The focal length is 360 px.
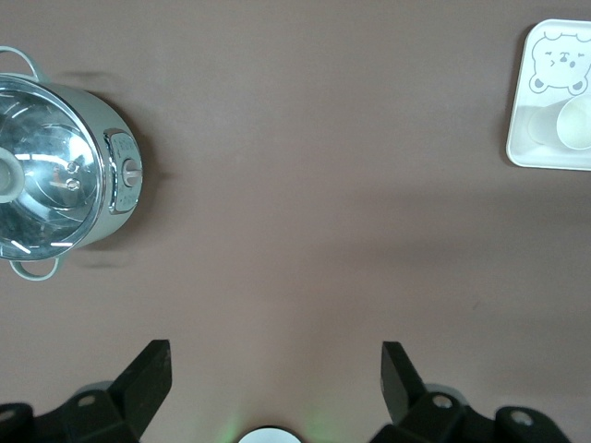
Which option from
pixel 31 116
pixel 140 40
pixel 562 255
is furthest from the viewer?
pixel 562 255

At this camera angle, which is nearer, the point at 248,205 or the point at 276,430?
the point at 248,205

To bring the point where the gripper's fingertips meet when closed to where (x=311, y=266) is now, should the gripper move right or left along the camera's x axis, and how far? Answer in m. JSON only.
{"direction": "right", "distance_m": 0.034}

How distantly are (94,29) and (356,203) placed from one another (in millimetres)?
498

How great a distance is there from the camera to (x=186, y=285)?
640mm

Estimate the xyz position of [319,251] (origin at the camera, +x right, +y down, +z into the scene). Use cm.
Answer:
(3.8, 4.5, 62.7)

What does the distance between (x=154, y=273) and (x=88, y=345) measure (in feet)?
0.65

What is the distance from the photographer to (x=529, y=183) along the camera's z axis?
0.60 m

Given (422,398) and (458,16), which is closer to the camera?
(422,398)

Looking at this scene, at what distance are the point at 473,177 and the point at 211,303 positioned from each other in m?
0.51

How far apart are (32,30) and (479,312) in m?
0.88

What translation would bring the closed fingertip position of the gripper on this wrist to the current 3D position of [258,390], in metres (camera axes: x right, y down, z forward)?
(-0.067, 0.256, 0.521)

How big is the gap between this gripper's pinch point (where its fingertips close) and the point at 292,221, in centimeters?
45.6

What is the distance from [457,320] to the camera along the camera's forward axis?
654mm

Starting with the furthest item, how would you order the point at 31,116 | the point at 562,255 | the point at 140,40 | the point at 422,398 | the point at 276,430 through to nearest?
the point at 276,430 > the point at 562,255 > the point at 140,40 > the point at 31,116 > the point at 422,398

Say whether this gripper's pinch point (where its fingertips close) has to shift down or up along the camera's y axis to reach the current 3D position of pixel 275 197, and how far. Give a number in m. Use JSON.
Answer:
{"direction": "up", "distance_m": 0.110}

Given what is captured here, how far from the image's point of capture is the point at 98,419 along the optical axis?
0.10 metres

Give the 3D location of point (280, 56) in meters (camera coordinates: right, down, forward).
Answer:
(-0.029, -0.265, 0.560)

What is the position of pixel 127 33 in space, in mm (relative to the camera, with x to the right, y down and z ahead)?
(-266, -299, 552)

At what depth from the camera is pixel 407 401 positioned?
0.374 ft

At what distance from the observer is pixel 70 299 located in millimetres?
645

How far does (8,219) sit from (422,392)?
0.59m

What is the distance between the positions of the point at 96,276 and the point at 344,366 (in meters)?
0.48

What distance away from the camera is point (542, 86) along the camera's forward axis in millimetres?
566

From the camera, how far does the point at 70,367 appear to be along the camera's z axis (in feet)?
2.21

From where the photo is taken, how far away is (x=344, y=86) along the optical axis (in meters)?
0.57

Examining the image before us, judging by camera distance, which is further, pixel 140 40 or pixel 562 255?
pixel 562 255
